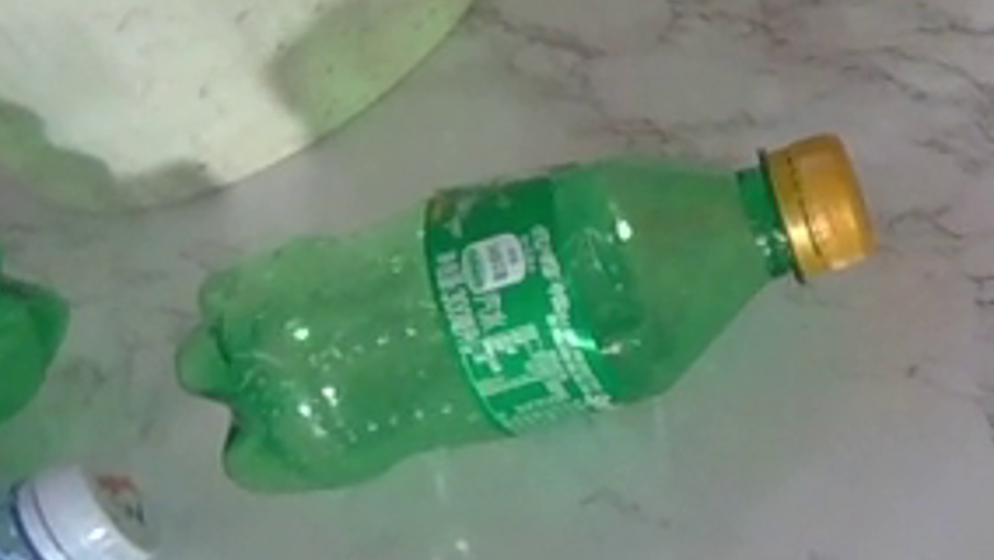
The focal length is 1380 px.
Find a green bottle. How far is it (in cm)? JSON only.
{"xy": [516, 306], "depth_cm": 29.4}
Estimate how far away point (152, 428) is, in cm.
39.1
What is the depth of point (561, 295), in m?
0.293
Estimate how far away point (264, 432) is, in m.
0.312
